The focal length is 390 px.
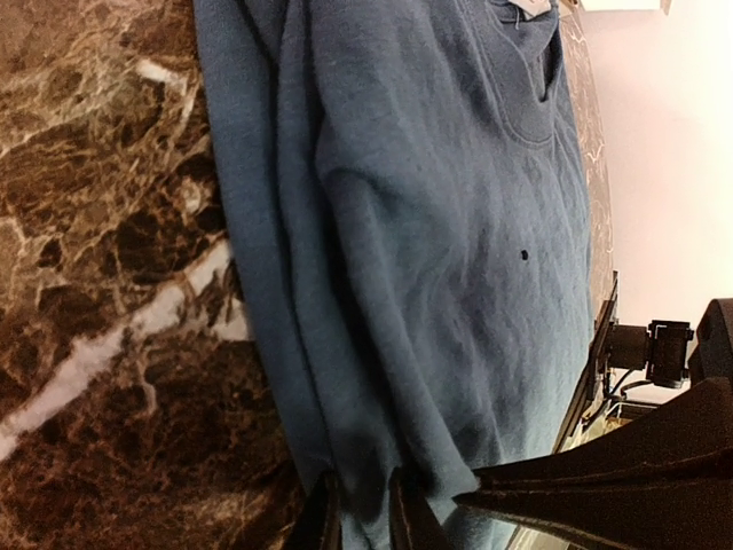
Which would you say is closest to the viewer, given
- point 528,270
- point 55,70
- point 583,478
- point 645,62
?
point 55,70

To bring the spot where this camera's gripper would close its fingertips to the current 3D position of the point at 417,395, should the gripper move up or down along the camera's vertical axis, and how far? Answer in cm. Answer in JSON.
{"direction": "up", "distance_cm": 2.7}

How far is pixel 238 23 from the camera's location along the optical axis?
6.7 cm

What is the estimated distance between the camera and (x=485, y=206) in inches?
4.88

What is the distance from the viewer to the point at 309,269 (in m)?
0.078

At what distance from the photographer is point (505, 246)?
0.138 meters

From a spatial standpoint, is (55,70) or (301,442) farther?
(301,442)

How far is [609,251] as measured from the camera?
519mm

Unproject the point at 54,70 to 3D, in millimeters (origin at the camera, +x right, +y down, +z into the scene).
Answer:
(-53, -36, 48)

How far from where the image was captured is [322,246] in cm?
7.9

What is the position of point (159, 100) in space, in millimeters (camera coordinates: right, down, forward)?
(-38, -34, 64)

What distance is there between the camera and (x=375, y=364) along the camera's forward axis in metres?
0.089

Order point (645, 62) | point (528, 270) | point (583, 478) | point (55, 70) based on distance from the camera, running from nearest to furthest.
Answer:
1. point (55, 70)
2. point (583, 478)
3. point (528, 270)
4. point (645, 62)

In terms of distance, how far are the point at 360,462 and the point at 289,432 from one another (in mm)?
19

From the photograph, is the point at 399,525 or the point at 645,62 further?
the point at 645,62

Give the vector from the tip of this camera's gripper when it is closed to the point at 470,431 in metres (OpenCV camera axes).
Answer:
(0.034, -0.004, 0.025)

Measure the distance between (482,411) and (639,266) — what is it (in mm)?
680

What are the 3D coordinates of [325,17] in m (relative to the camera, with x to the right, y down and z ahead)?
(-0.006, -0.047, 0.060)

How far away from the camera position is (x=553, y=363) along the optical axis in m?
0.166

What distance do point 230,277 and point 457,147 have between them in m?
0.070

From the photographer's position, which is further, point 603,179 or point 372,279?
point 603,179

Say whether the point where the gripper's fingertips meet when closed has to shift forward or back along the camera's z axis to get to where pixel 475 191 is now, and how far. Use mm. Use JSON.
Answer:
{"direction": "forward", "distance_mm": 25}

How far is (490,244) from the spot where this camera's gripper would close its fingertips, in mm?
86

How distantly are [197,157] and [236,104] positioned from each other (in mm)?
13

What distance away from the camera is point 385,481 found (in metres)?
0.093

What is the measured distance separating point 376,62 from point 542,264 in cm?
13.2

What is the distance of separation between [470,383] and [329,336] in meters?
0.058
